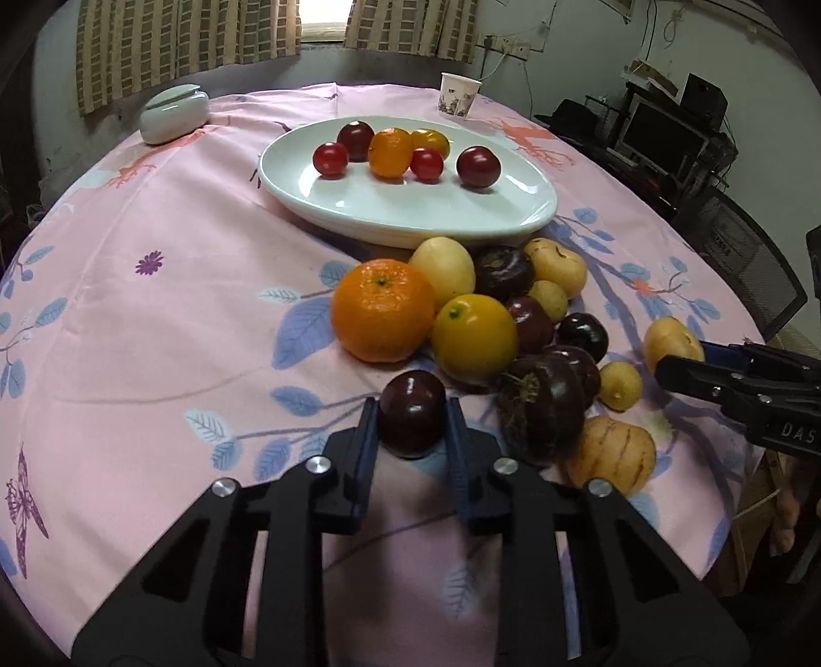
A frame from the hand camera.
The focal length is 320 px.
- How far off is the paper cup at pixel x=458, y=95 from whoever took this picture? Reply in plain English.
- I'd estimate 17.0in.
- How far off is the dark plum at pixel x=412, y=413 from whoever took this picture? Reply in plain English.
- I'd estimate 4.2in.
- How far off is the white oval plate at pixel x=359, y=206 from whoever took this picture? Reply in plain English.
- I'd estimate 8.7in.
- Before I do anything, I need to know how wide the dark plum at pixel x=412, y=413 is. Reply in plain English.
- The dark plum at pixel x=412, y=413: about 1.0in.
